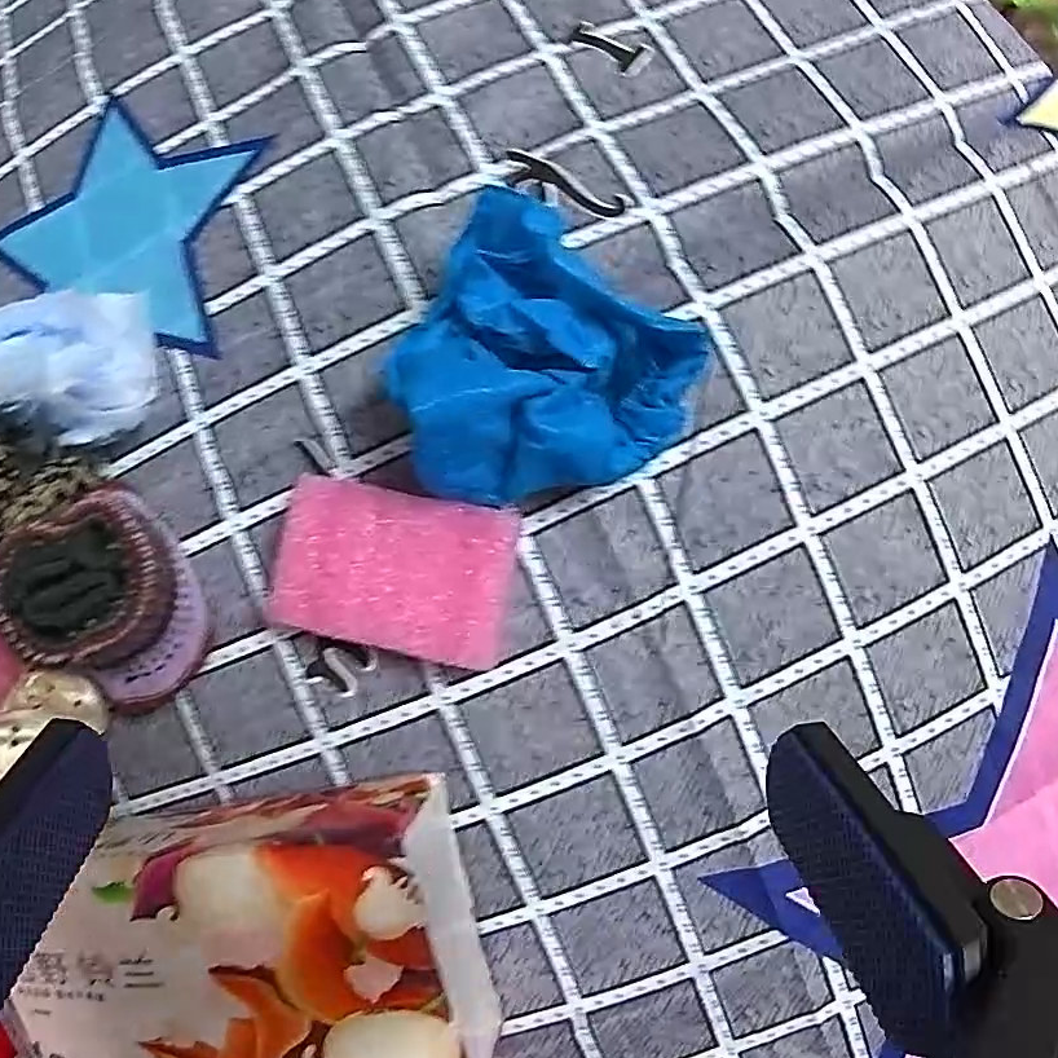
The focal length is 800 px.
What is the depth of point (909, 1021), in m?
0.06
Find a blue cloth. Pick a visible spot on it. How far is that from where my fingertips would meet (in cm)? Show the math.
Where the fingertips would meet: pixel (443, 715), depth ≈ 12.9 cm
Blue cloth: pixel (532, 380), depth ≈ 20.0 cm
Forward = object depth - fingertip depth = 20.0 - 12.9 = 7.1 cm
Right of the fingertips ≈ 2.3 cm
Down from the fingertips ≈ -6.6 cm
Total distance = sqrt(forward^2 + right^2 + down^2) = sqrt(7.1^2 + 2.3^2 + (-6.6)^2) = 10.0 cm
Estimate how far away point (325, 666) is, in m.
0.25
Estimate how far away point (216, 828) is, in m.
0.22
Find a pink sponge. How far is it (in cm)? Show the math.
Pixel: (380, 568)
Edge pixels: (279, 550), (505, 592)
Size in pixels = sqrt((505 - 279)^2 + (592 - 550)^2) = 230 px
Physical size ≈ 6.9 cm
Distance from the camera = focal length * physical size / size in pixels = 800 * 6.9 / 230 = 24.0 cm
